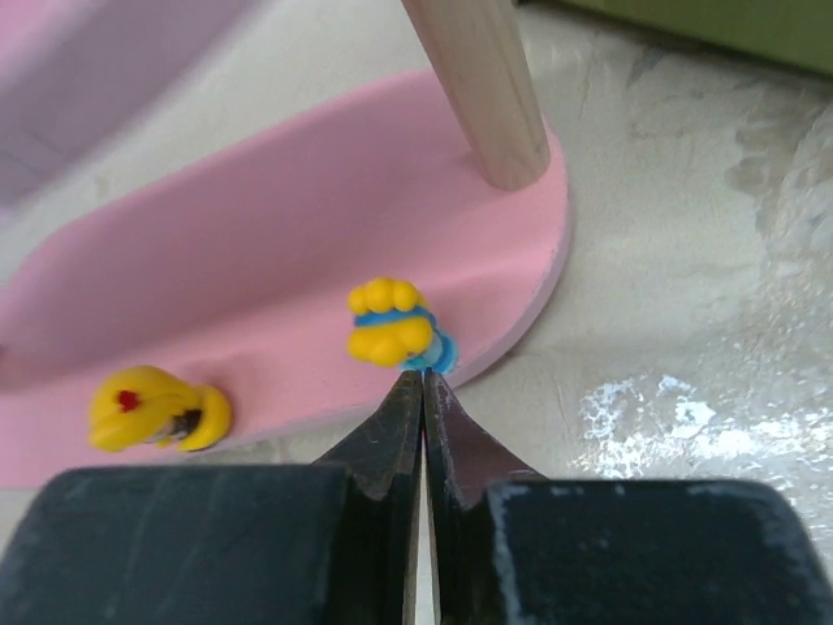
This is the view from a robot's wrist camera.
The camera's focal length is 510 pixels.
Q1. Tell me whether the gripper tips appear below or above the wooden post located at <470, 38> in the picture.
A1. below

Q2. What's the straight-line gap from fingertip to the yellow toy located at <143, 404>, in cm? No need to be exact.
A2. 12 centimetres

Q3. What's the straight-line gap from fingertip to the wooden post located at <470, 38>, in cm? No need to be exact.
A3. 10 centimetres

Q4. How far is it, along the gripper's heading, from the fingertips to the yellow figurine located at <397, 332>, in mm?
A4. 22 millimetres

